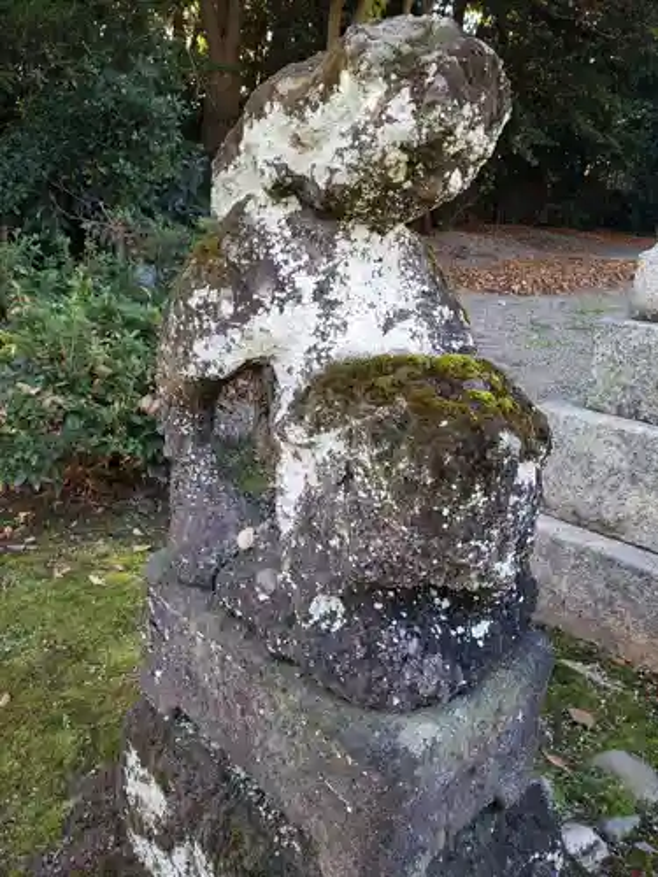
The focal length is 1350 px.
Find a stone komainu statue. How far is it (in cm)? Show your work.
Position in the image: (350, 381)
Edges: (344, 39), (365, 702)
Size in the image = √((365 − 344)² + (702 − 39)²) = 663 px
True size ≈ 70.0 cm
Depth = focal length × true size ÷ size in the image = 1350 × 70.0 ÷ 663 = 142.5 cm
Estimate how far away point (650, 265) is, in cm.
196.7
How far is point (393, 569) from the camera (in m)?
1.388
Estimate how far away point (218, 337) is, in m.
1.457
